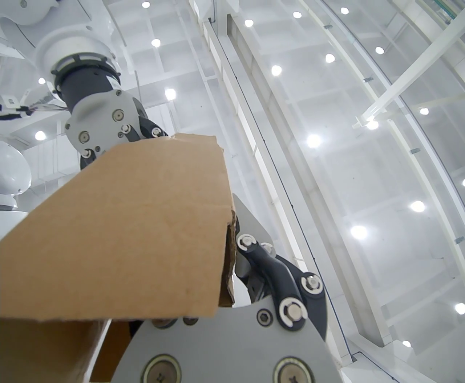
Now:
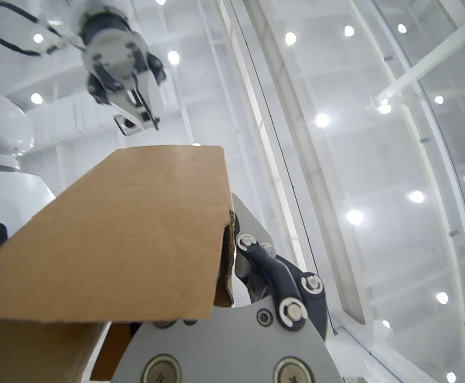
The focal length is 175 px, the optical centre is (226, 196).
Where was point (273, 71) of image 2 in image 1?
[262, 100]
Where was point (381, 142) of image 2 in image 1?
[374, 157]
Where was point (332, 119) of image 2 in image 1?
[323, 139]
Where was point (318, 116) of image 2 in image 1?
[309, 137]
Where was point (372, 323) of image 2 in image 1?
[391, 345]
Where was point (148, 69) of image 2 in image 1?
moved
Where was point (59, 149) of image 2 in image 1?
[61, 183]
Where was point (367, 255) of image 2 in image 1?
[377, 271]
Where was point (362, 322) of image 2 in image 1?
[380, 345]
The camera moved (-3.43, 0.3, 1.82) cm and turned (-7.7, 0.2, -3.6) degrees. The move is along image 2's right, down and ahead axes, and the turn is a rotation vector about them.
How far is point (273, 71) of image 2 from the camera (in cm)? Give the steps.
Same point in image 1: (262, 100)
Lens distortion: small
With the camera's turn undone = (262, 100) rotated by (7.7, -0.2, 3.6) degrees = (272, 70)
Shift in x = 272 - 273 = -1 px, too small to triangulate
Depth: about 631.3 cm
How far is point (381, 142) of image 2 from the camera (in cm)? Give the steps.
Same point in image 1: (374, 157)
Lens distortion: too large to triangulate
Depth: about 560.9 cm
